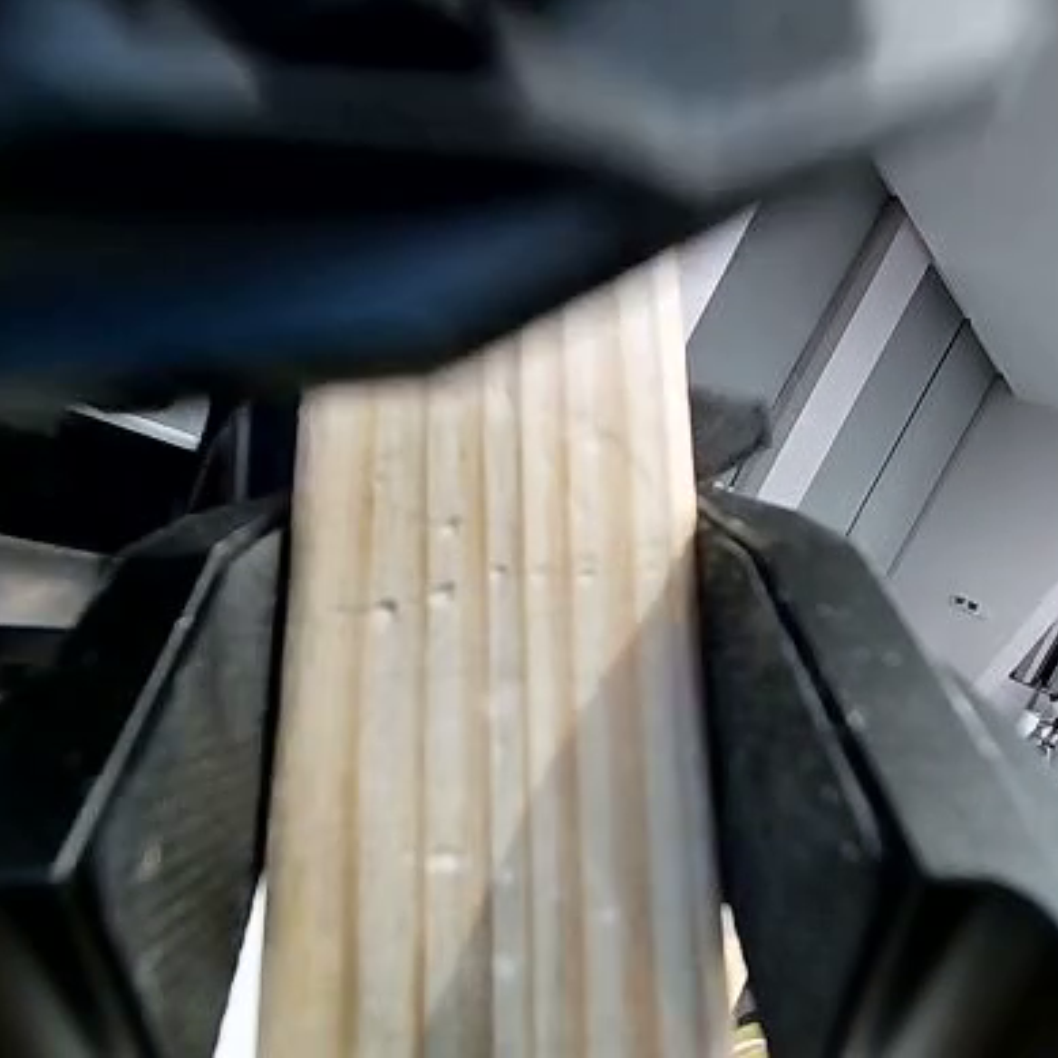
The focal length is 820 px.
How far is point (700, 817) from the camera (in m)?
0.076
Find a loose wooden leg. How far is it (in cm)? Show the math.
Location: (490, 406)
Edge pixels: (286, 659), (692, 659)
Apparent size = 692 - 286 = 406 px
True size ~ 3.9 cm
Distance from the camera = focal length * true size / apparent size = 820 * 3.9 / 406 = 7.9 cm
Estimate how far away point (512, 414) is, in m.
0.086
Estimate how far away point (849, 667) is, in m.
0.061
